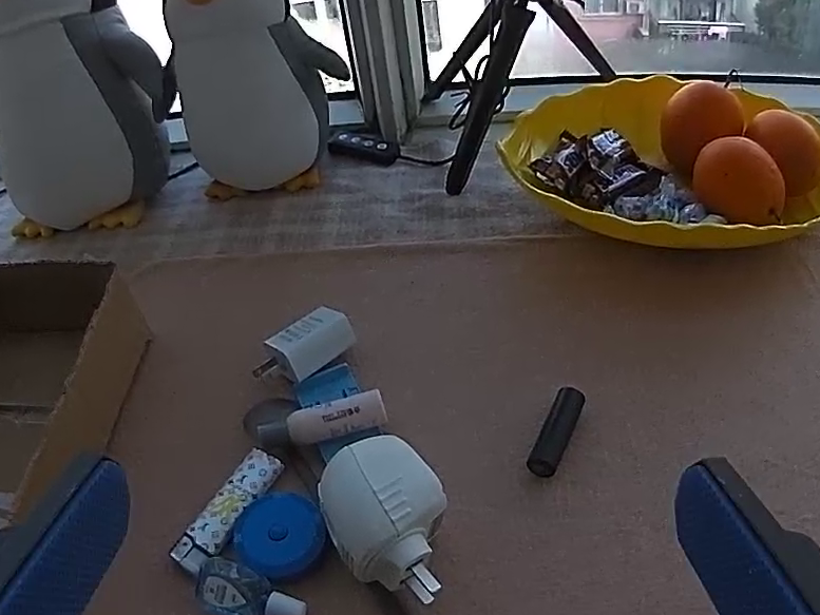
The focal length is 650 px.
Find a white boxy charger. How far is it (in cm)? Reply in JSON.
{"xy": [308, 341], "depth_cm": 38.5}
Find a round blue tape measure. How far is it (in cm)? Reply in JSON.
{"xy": [279, 536], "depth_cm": 30.7}
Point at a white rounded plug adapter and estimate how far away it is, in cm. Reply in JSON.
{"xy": [382, 504], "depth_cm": 27.2}
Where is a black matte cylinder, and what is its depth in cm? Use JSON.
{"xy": [556, 430], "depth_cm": 33.4}
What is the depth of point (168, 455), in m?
0.365
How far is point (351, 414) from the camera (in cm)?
34.9
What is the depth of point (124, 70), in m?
0.511
